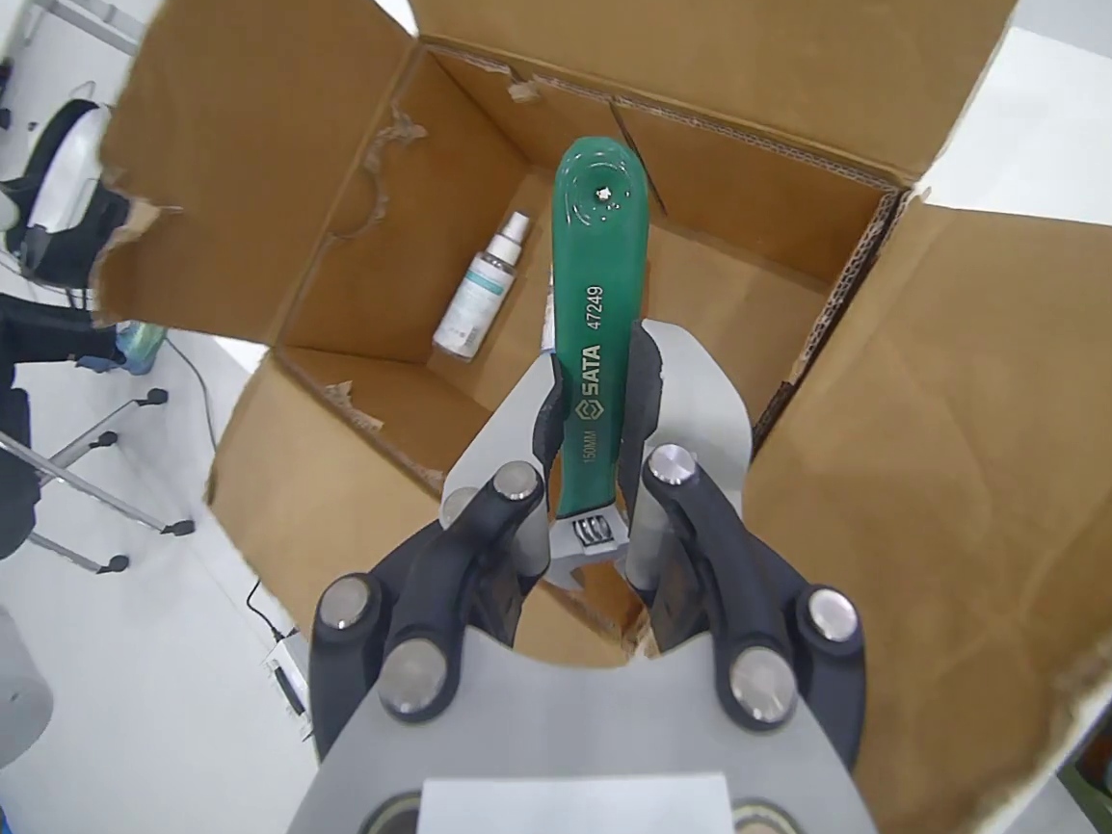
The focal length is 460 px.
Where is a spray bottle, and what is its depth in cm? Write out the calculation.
Pixel: (481, 286)
Edge pixels: (449, 354), (523, 213)
Size in pixels = √((523 − 449)² + (354 − 213)²) = 159 px
True size ≈ 14.1 cm
Distance from the camera = focal length × true size / size in pixels = 460 × 14.1 / 159 = 40.8 cm
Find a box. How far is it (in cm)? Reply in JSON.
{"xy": [436, 159], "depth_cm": 34.5}
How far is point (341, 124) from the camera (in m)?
0.284
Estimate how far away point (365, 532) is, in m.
0.261
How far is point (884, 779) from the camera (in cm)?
13.4
